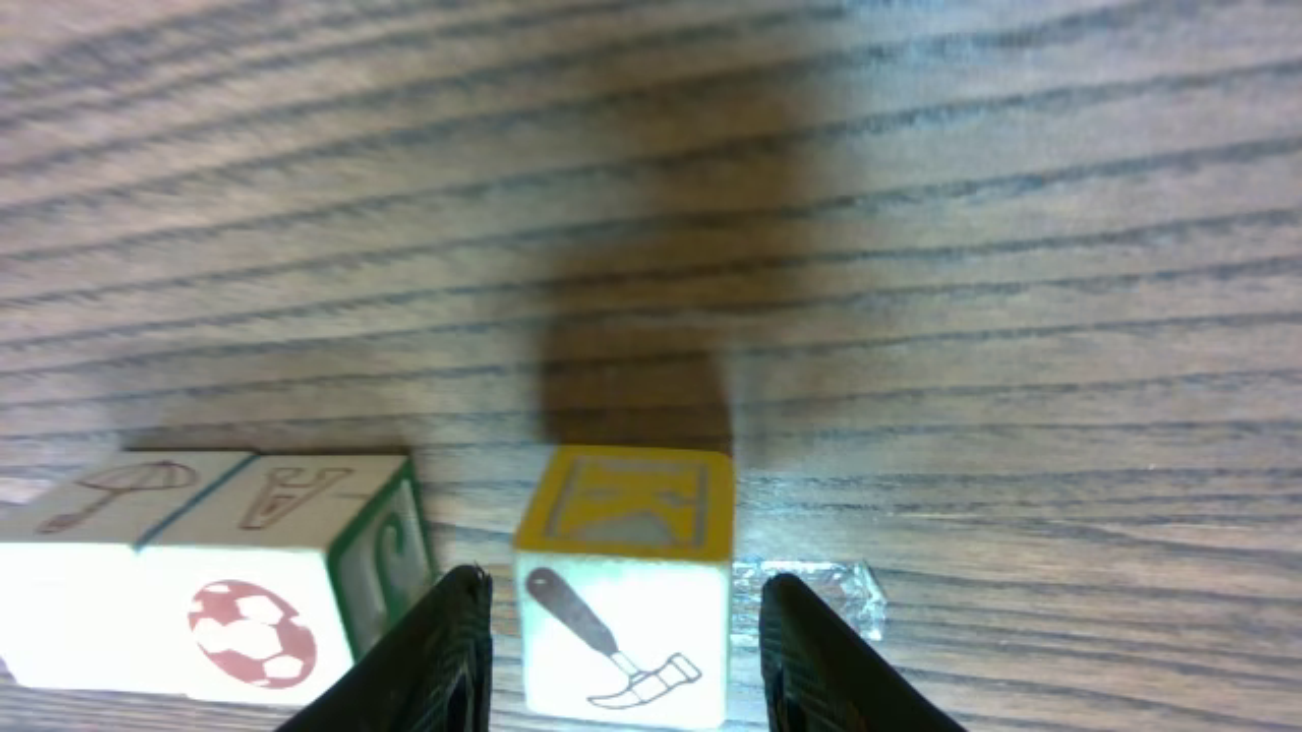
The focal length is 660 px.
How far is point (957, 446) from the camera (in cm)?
10.7
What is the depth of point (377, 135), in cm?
9.9
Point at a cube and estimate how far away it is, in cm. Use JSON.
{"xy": [625, 527], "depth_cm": 9.3}
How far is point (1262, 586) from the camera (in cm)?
11.0
